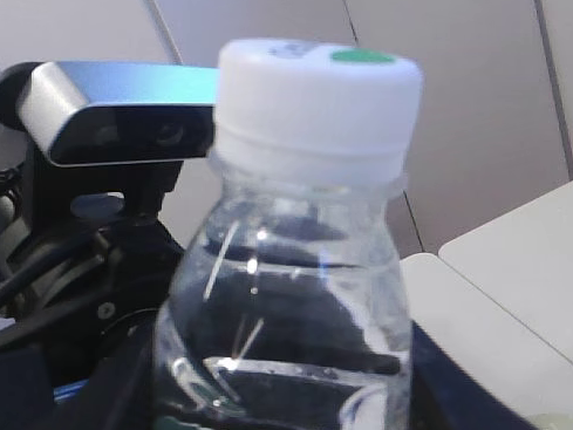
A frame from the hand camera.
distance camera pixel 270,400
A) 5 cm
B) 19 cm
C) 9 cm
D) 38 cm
C) 9 cm
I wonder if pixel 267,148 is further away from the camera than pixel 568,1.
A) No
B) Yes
A) No
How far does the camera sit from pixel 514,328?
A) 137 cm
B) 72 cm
B) 72 cm
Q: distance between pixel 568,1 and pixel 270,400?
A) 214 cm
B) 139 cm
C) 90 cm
B) 139 cm
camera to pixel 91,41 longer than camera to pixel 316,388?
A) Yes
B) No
A) Yes
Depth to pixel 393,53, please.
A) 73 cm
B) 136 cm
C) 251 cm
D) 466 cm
B) 136 cm
